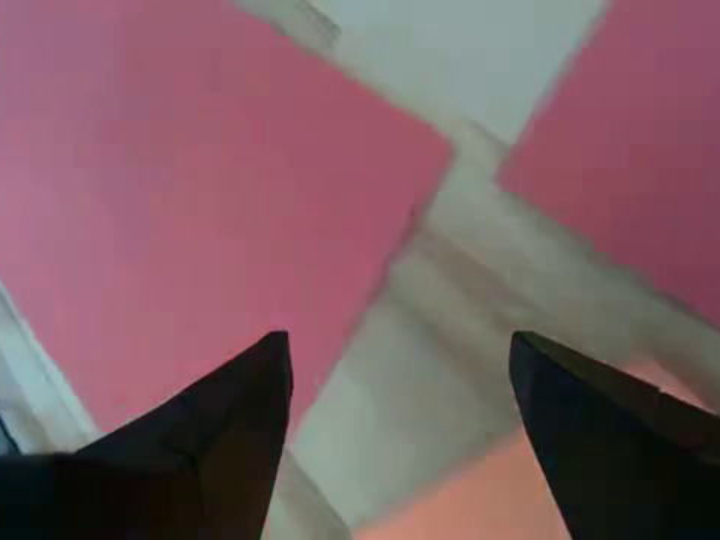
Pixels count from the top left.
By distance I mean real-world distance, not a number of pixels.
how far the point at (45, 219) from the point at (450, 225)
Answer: About 259mm, straight-line.
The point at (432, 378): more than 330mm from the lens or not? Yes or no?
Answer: no
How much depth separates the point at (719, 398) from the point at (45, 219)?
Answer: Looks like 183mm.
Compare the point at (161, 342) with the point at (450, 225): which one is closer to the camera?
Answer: The point at (450, 225), by the look of it.
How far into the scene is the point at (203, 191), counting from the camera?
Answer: I'd estimate 194mm.
